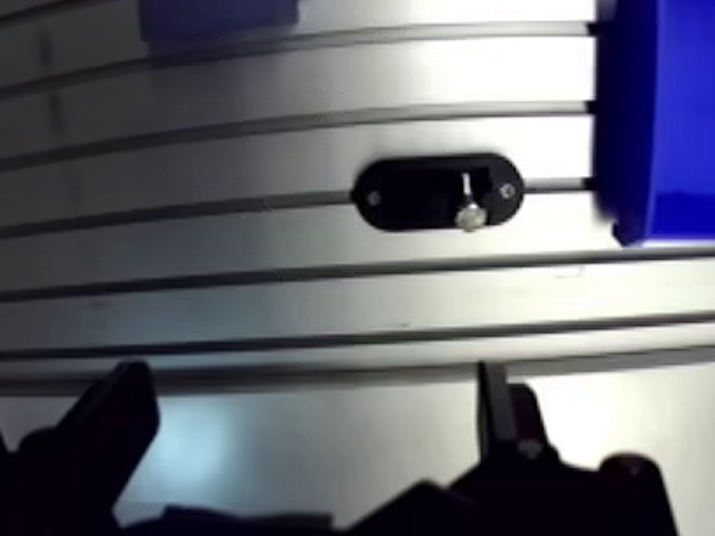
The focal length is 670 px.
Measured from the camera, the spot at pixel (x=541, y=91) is 0.390 m away.
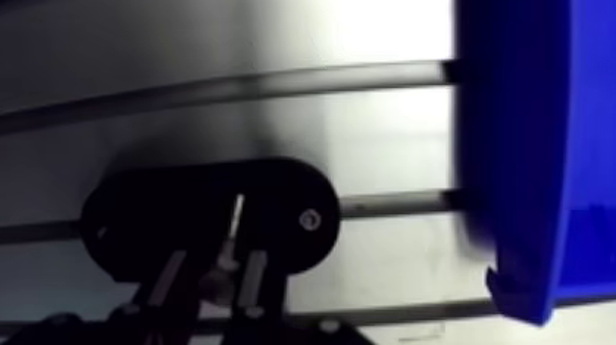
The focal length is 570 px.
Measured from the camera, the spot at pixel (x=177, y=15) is 0.199 m away.
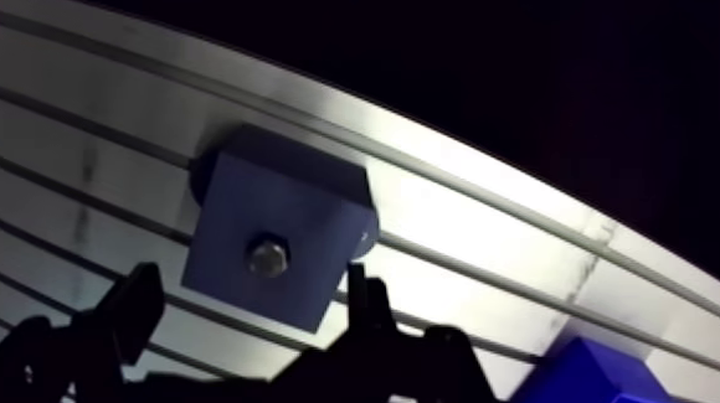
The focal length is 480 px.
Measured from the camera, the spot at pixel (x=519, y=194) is 0.290 m away.
